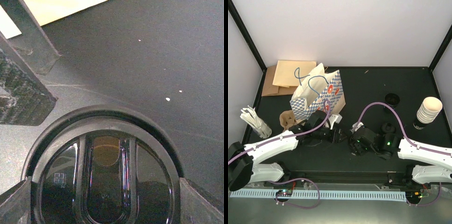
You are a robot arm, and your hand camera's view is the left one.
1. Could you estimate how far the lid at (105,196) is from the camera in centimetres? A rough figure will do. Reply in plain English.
9 centimetres, roughly.
